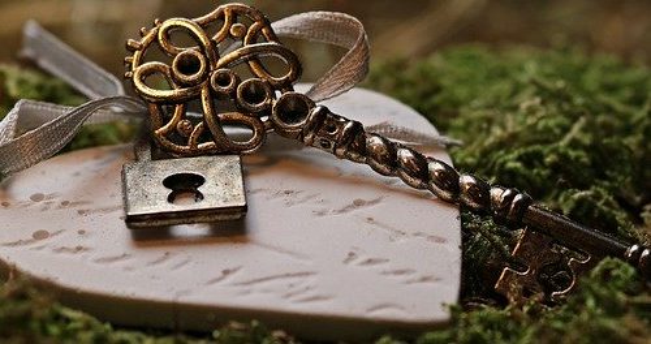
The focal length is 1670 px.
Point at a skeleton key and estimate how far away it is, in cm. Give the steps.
Position in the image: (542, 270)
Edge pixels: (495, 284), (594, 257)
Size in pixels = √((594 − 495)² + (284 − 257)²) = 103 px
Real size ≈ 1.2 cm
Depth = focal length × real size / size in pixels = 1670 × 1.2 / 103 = 19.5 cm
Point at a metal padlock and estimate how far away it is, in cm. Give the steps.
Position in the image: (181, 189)
Edge pixels: (123, 190), (244, 189)
Size in pixels = √((244 − 123)² + (190 − 189)²) = 121 px
Real size ≈ 1.4 cm
Depth = focal length × real size / size in pixels = 1670 × 1.4 / 121 = 19.3 cm
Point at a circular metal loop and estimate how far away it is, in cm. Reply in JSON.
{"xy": [290, 112], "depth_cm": 19.8}
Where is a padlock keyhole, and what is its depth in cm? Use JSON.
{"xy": [184, 188], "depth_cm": 19.3}
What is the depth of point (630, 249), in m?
0.18
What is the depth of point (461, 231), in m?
0.19
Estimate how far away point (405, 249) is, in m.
0.18
